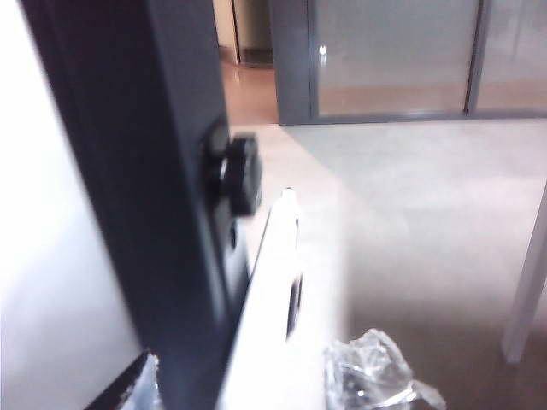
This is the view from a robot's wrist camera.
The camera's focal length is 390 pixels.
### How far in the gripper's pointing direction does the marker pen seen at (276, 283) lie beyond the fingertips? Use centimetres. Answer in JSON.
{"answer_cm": 3.5}

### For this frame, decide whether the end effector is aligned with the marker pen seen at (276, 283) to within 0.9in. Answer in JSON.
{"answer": true}

